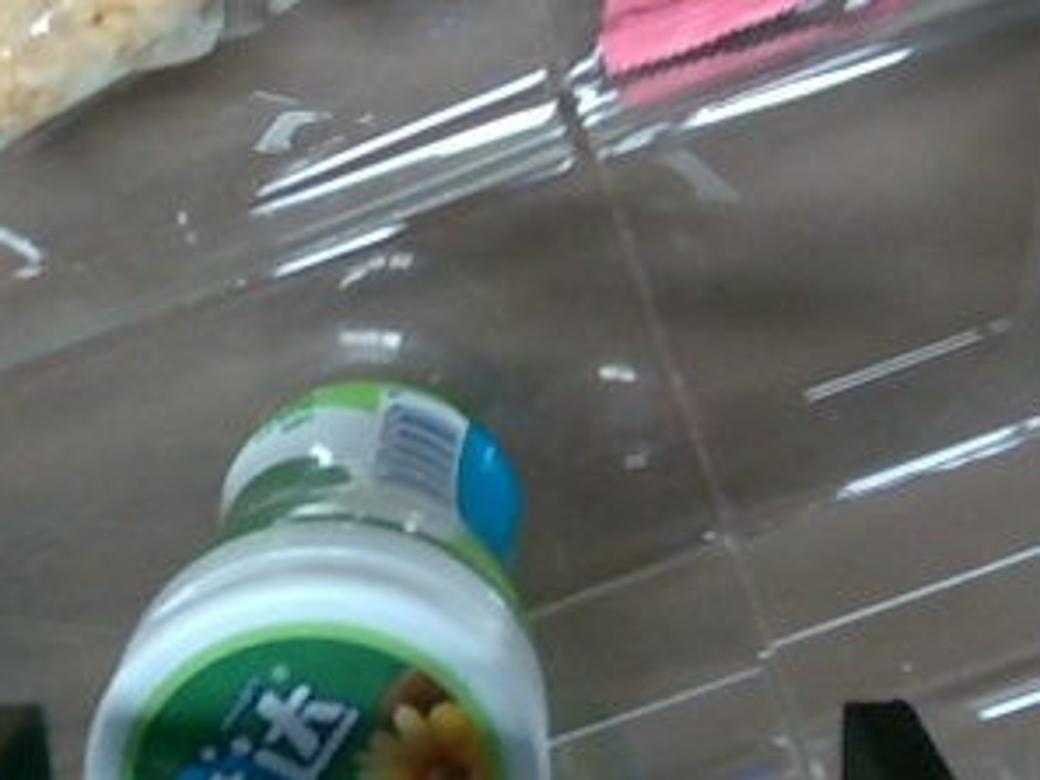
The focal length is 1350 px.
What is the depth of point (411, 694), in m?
0.155
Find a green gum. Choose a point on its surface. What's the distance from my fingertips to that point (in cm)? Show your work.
Where the fingertips would meet: pixel (459, 717), depth ≈ 15.5 cm
Green gum: pixel (327, 743), depth ≈ 15.6 cm
Ahead = object depth - fingertip depth = 15.6 - 15.5 = 0.1 cm
Right of the fingertips ≈ -1.5 cm
Down from the fingertips ≈ 0.3 cm
Straight-line distance = √(ahead² + right² + down²) = √(0.1² + (-1.5)² + 0.3²) = 1.5 cm
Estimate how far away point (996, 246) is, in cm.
31.9
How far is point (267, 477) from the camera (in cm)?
21.0
